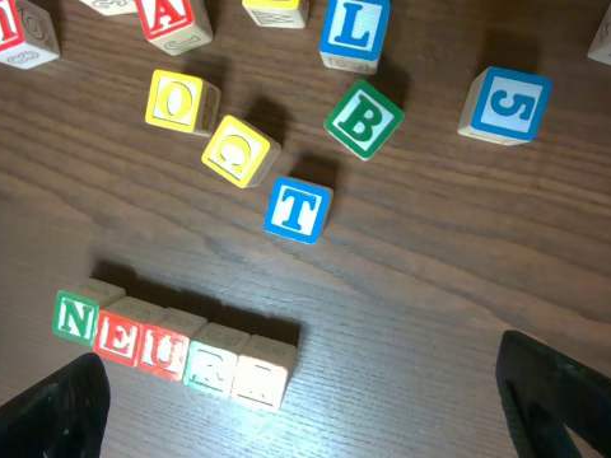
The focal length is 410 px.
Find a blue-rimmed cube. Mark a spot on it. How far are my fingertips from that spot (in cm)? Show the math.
Where the fingertips would meet: at (287, 378), depth ≈ 9.5 cm
Blue-rimmed cube: at (357, 20), depth ≈ 20.3 cm
Ahead = object depth - fingertip depth = 20.3 - 9.5 = 10.8 cm
Right of the fingertips ≈ 3.4 cm
Down from the fingertips ≈ -13.6 cm
Straight-line distance = √(ahead² + right² + down²) = √(10.8² + 3.4² + (-13.6)²) = 17.7 cm
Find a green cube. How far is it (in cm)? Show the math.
Pixel: (364, 118)
Edges: (344, 144), (383, 95)
Size in pixels = √((383 - 344)² + (144 - 95)²) = 63 px
Actual size ≈ 3.0 cm
Distance from the camera = focal length · actual size / size in pixels = 410 · 3.0 / 63 = 19.5 cm
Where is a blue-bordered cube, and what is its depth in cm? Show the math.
Pixel: (509, 94)
Edges: (496, 141), (514, 71)
Size in pixels = √((514 - 496)² + (141 - 71)²) = 72 px
Actual size ≈ 3.3 cm
Distance from the camera = focal length · actual size / size in pixels = 410 · 3.3 / 72 = 18.8 cm
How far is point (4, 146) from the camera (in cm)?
28.2
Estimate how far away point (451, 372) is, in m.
0.245
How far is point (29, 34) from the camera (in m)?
0.242
